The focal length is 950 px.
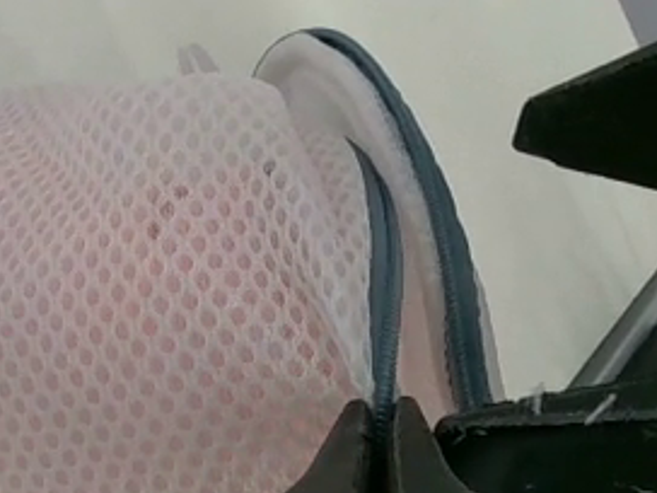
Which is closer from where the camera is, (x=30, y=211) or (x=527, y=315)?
(x=30, y=211)

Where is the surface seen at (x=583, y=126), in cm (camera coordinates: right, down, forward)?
(4.9, -2.3, 18.2)

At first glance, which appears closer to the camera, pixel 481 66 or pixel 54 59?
pixel 54 59

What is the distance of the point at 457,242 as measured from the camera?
16.5 centimetres

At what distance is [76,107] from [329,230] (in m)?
0.059

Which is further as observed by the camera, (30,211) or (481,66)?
(481,66)

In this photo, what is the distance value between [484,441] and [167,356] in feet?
0.171

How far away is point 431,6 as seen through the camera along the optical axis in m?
0.472

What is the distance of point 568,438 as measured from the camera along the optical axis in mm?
119

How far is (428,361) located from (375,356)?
0.050 ft

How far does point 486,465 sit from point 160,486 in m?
0.054

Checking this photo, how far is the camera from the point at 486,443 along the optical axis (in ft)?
0.419

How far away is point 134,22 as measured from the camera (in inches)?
13.50

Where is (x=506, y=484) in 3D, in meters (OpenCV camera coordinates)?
(0.025, 0.033, 0.129)

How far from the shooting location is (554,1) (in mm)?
560

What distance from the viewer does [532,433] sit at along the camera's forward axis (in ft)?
0.402

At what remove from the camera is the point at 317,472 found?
0.359 ft

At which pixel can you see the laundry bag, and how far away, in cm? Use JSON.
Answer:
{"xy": [83, 349], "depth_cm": 15.4}
